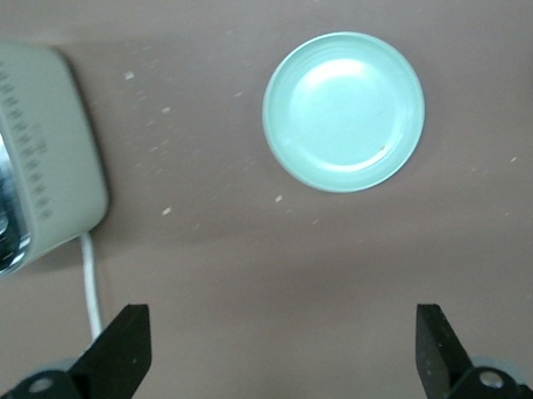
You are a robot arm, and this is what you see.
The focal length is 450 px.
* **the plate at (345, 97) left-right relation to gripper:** right
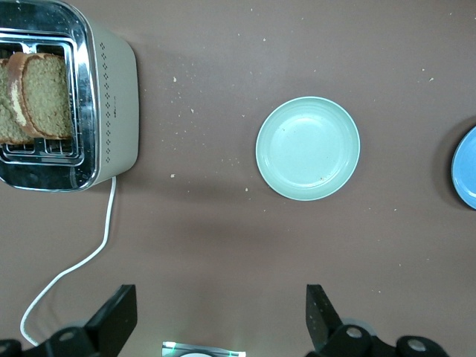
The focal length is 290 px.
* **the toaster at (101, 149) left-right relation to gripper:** left
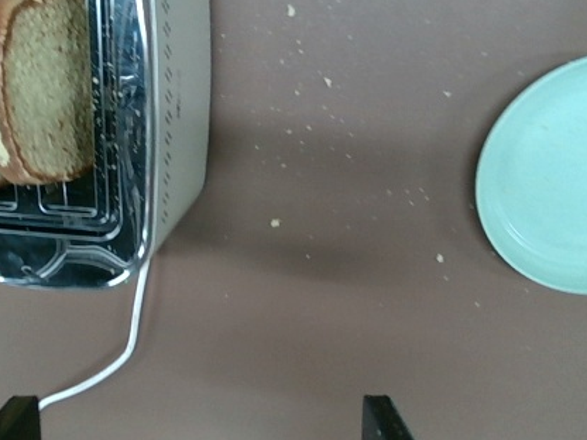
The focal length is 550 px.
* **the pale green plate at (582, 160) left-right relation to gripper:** right
